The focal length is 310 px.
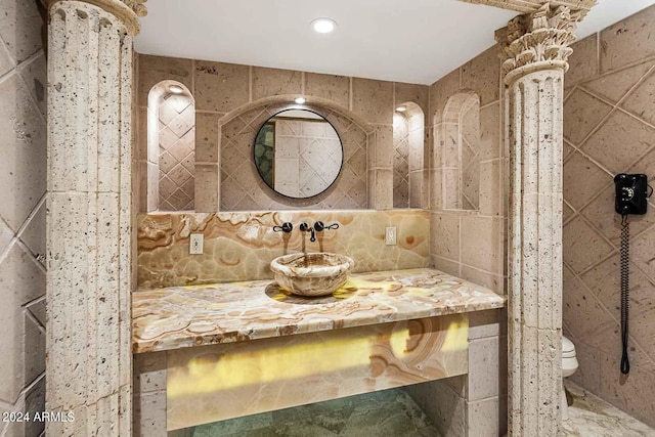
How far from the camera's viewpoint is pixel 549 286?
1381 mm

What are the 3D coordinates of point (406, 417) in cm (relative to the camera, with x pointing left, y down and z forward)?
(-51, 128, 201)

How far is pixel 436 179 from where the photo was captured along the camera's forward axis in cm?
218

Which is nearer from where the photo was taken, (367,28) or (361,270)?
(367,28)

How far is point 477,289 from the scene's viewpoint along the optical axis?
1.71 m

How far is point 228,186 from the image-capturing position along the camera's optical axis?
207 cm

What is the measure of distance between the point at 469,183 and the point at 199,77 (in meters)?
1.87

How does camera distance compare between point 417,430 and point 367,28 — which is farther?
point 417,430

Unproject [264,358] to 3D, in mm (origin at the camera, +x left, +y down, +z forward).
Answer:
(262, 584, 1296)

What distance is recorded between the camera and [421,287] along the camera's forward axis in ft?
5.84

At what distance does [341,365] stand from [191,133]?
5.53 feet

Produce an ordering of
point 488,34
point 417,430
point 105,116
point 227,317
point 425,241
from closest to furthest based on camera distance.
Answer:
point 105,116, point 227,317, point 488,34, point 417,430, point 425,241

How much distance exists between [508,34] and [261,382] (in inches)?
75.4

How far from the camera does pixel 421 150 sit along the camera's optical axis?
7.53 ft

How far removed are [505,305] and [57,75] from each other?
1982 millimetres

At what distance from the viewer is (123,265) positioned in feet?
3.17

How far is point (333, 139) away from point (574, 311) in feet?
6.29

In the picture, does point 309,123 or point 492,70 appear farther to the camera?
point 309,123

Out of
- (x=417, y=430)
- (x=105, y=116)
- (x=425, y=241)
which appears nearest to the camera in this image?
(x=105, y=116)

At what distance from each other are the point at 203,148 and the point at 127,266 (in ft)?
3.48

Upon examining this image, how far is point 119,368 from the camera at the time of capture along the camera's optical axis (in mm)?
967

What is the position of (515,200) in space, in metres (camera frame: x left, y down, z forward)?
(-0.85, -0.08, 1.41)

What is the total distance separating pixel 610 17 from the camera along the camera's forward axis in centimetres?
163
